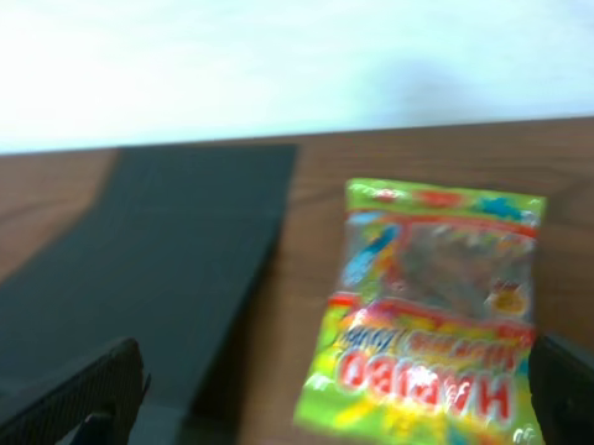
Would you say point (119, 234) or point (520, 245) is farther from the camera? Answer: point (119, 234)
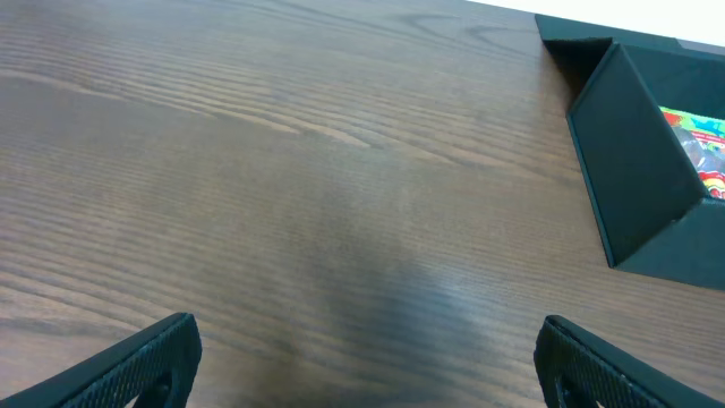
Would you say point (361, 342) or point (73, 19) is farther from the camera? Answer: point (73, 19)
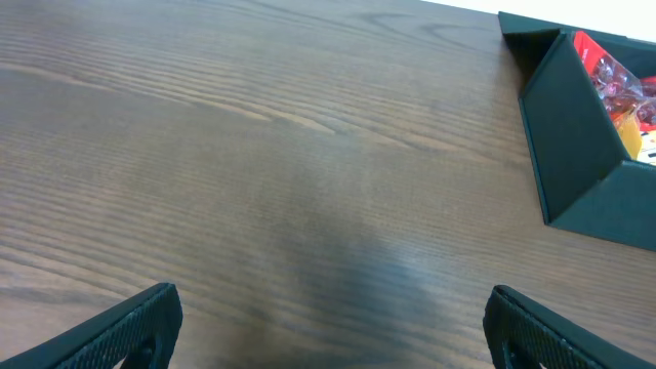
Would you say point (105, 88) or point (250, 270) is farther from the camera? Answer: point (105, 88)
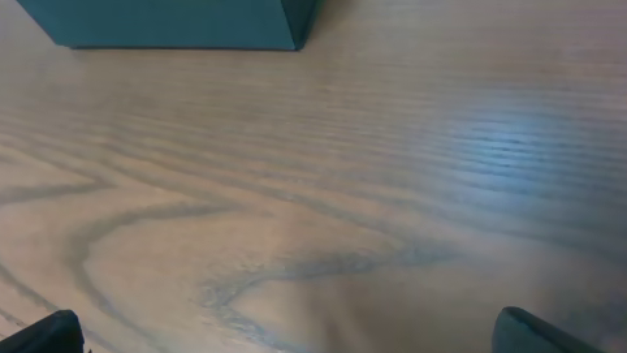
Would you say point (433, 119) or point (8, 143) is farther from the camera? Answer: point (8, 143)
